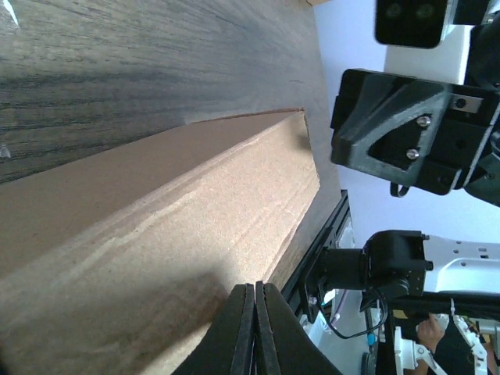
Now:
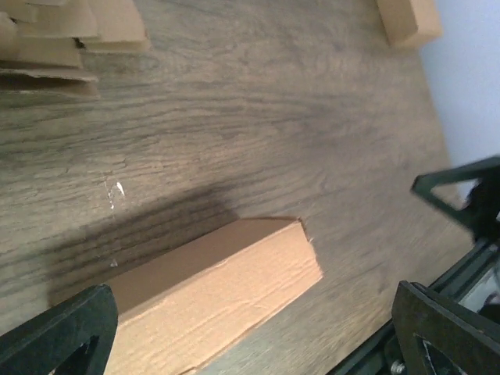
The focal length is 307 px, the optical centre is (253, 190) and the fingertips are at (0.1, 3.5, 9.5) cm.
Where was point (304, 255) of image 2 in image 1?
[309, 156]
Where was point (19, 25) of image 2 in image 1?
out of view
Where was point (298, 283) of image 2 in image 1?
[309, 189]
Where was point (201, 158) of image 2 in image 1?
[143, 22]
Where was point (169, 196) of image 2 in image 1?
[100, 61]
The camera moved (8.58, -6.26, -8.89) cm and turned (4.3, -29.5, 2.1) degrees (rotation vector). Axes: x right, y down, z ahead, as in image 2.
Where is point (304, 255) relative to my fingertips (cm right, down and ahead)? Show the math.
Same point in image 1: (309, 156)
Lens distortion: small
With the camera's turn undone = (309, 156) rotated by (-4.3, 29.5, -2.1) degrees = (507, 167)
Parallax in x = 507 - 304 = 203 px
Pixels from centre = 507 - 253 = 254 px
Depth = (focal length * move right - pixels from centre * move ahead) / parallax = (307 * 8.58 - 254 * (-8.89)) / 203 = (2634.06 - (-2258.06)) / 203 = 4892.12 / 203 = 24.1 cm
Right of the camera = (x - centre x) * depth / focal length = (304 - 253) * 24.1 / 307 = 4.0 cm
Down from the camera = (y - centre y) * depth / focal length = (255 - 190) * 24.1 / 307 = 5.1 cm
From the fingertips = (right, down, depth) - fingertips = (4.0, 5.1, 24.1) - (0.1, 3.5, 9.5) = (3.9, 1.6, 14.6) cm
Would the fingertips close on that exact spot? no
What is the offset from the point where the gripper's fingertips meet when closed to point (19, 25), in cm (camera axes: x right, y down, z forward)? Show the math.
Same point in image 1: out of view, so can't triangulate
Depth by eye ~ 22.1 cm
Right of the camera ~ -17.0 cm
Down from the camera ~ -12.0 cm
From the fingertips = (right, down, depth) - fingertips = (-17.0, -12.0, 22.1) - (0.1, 3.5, 9.5) = (-17.1, -15.5, 12.6) cm
Would the fingertips close on that exact spot? no
